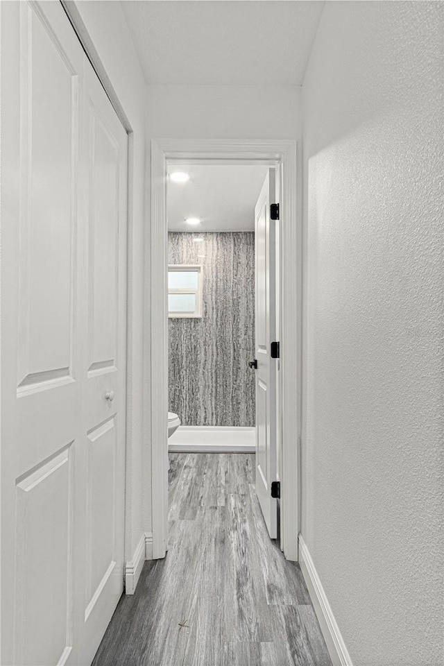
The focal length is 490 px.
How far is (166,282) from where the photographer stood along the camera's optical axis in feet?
8.47

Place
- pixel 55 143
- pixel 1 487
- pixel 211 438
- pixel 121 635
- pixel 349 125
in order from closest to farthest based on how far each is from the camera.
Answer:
pixel 1 487, pixel 55 143, pixel 349 125, pixel 121 635, pixel 211 438

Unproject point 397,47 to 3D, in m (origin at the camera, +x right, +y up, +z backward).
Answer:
(0.40, 0.65, -1.12)

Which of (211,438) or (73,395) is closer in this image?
(73,395)

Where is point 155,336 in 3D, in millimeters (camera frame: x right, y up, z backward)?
(-351, -20, -2561)

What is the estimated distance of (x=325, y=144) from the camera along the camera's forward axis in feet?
6.49

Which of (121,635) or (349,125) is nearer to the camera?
(349,125)

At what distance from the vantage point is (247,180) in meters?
3.96

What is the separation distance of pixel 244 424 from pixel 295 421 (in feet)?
10.5

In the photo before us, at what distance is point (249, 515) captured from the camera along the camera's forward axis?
3.16 m

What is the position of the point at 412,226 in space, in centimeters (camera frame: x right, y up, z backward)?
(40, 22, -103)

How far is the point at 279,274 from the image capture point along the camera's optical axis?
2.67m

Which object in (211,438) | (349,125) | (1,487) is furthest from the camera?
(211,438)

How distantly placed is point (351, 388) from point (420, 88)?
863mm

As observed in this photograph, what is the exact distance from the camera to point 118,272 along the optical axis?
81.5 inches

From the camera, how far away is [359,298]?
1437 millimetres

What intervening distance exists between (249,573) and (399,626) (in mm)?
1439

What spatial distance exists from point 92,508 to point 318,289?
4.05 ft

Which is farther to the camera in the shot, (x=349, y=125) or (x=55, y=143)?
(x=349, y=125)

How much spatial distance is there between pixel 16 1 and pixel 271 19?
136 centimetres

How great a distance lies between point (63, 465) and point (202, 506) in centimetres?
215

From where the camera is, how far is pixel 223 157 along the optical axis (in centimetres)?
261

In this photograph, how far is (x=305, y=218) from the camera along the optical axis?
2.47 m
